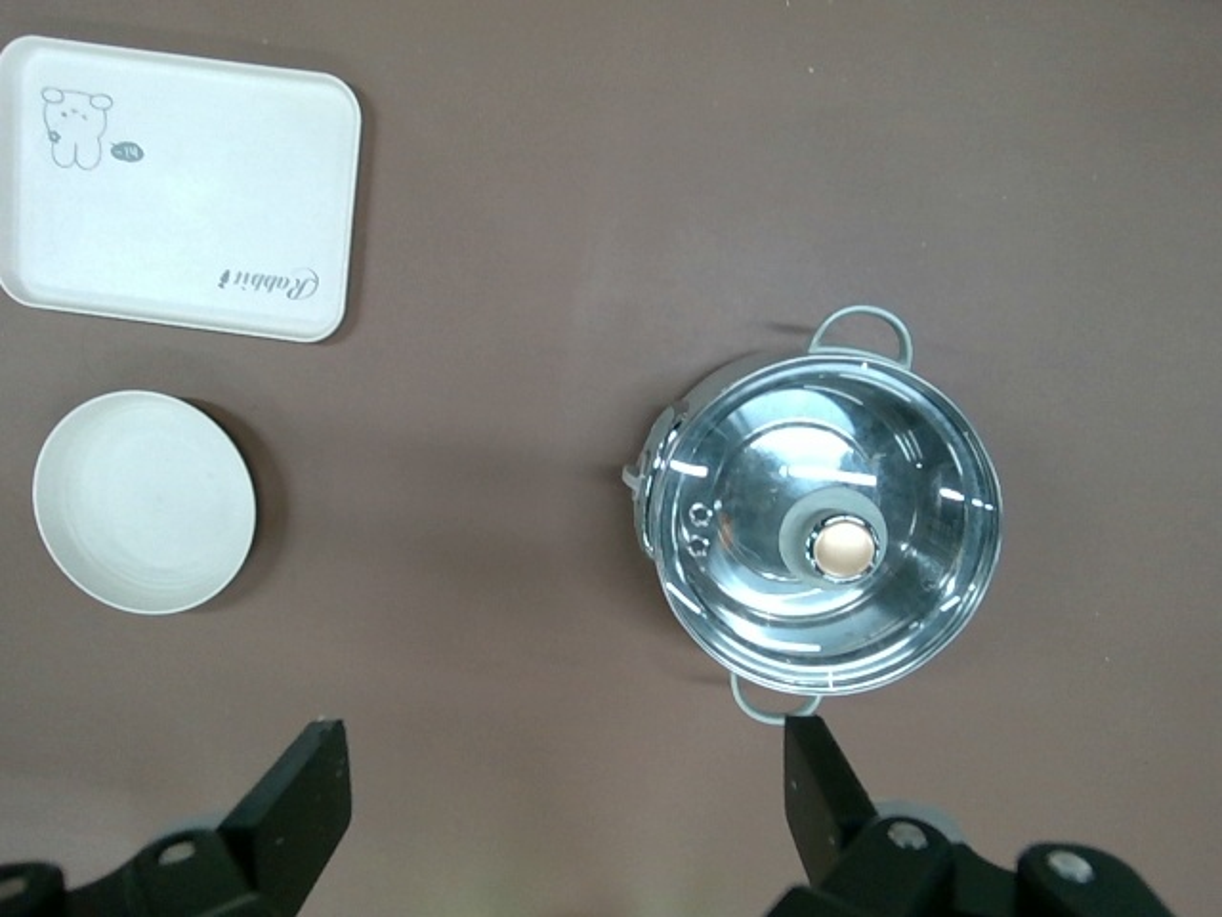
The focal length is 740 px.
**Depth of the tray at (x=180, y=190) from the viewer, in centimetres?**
About 62.8 cm

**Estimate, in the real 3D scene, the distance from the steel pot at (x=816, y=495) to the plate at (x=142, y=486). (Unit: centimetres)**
About 58.6 cm

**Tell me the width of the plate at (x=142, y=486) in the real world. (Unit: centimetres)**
About 19.7 cm

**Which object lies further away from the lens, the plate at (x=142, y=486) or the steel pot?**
The plate

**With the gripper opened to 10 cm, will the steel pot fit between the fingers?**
No

